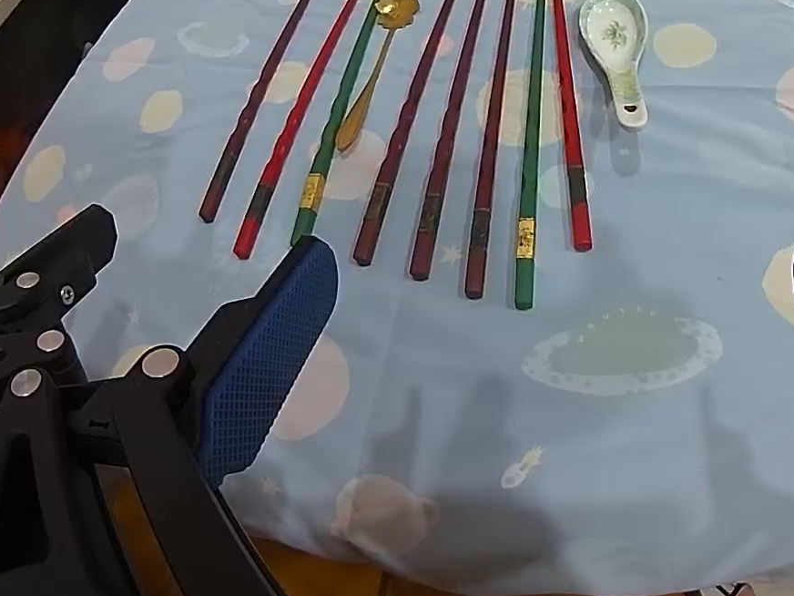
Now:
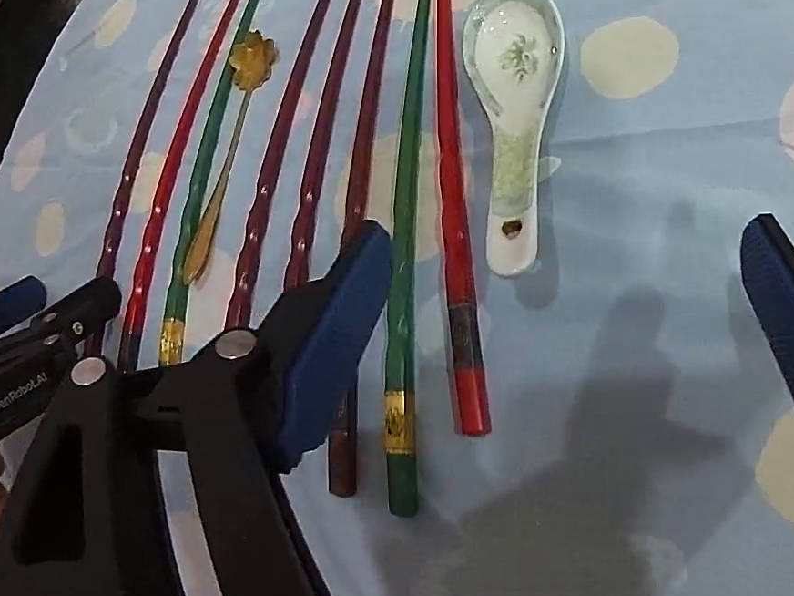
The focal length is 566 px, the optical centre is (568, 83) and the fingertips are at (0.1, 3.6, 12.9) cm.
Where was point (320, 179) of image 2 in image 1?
[463, 92]
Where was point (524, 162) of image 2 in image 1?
[630, 84]
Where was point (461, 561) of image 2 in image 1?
[564, 342]
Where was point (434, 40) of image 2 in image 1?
[552, 16]
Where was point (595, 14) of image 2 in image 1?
[662, 18]
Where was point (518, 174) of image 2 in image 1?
[627, 88]
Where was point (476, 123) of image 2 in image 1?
[583, 70]
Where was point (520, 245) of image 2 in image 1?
[637, 116]
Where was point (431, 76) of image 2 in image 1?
[550, 37]
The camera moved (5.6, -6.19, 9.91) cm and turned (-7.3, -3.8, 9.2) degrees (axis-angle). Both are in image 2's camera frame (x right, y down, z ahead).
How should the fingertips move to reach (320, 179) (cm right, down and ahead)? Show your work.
Match in image 1: (463, 92)
Lens distortion: too large to triangulate
Depth ≈ 19.5 cm
Right of the camera ≈ -9.3 cm
Down from the camera ≈ 3.6 cm
Offset = (right, down, depth) − fingertips = (-9.3, 3.6, 19.5) − (0.1, 3.6, 12.9) = (-9.4, 0.0, 6.6) cm
Between the fingers? no
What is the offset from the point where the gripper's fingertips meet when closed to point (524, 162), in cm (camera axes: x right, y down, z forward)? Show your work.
Match in image 1: (630, 84)
Lens distortion: small
Corrected for the turn = (630, 84) rotated by (7.3, 3.8, -9.2) degrees = (662, -2)
Disparity in y = -2 − 162 = -164 px
Pixels from centre = -2 − 83 = -85 px
Depth = (focal length × move down − pixels from centre × move ahead) ÷ disparity = (566 × (-6.19) − (-85) × 9.91) ÷ (-164) = (-3503.54 − (-842.35)) ÷ (-164) = -2661.19 ÷ (-164) = 16.2 cm
Right of the camera = (x − centre x) × depth ÷ focal length = (524 − 568) × 16.2 ÷ 566 = -1.3 cm
Down from the camera = (y − centre y) × depth ÷ focal length = (162 − 83) × 16.2 ÷ 566 = 2.3 cm
Offset = (right, down, depth) − fingertips = (-1.3, 2.3, 16.2) − (0.1, 3.6, 12.9) = (-1.4, -1.3, 3.3) cm
Between the fingers? no
